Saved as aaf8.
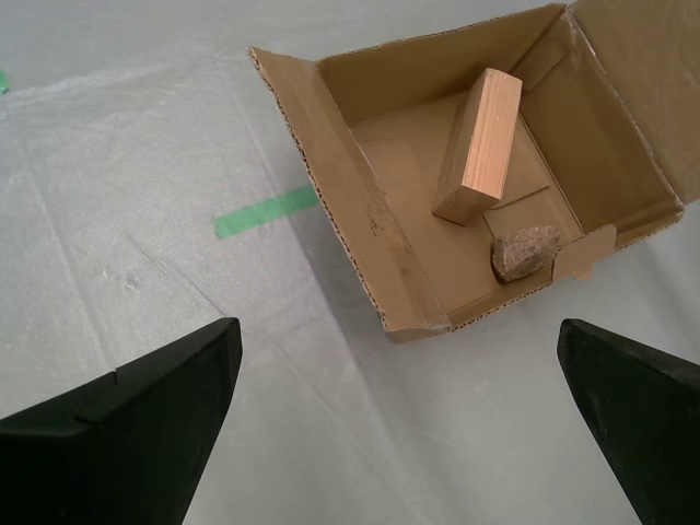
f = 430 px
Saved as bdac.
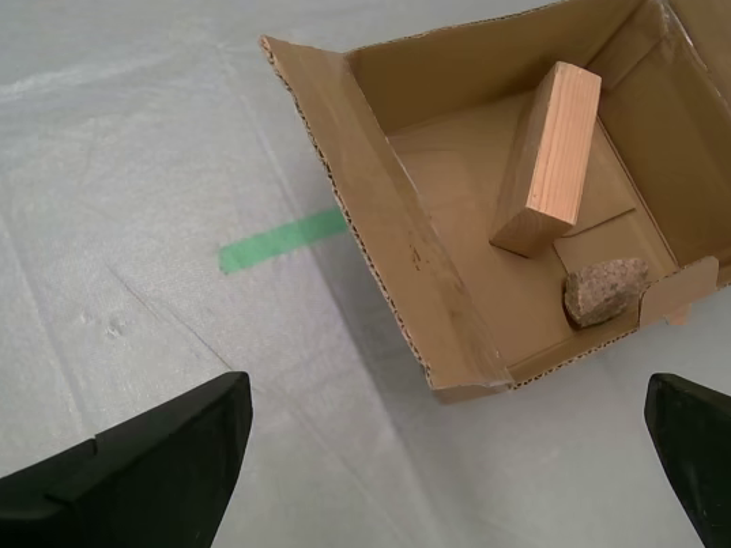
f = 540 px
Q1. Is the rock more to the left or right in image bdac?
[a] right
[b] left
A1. a

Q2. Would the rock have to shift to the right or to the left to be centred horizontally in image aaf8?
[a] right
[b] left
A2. b

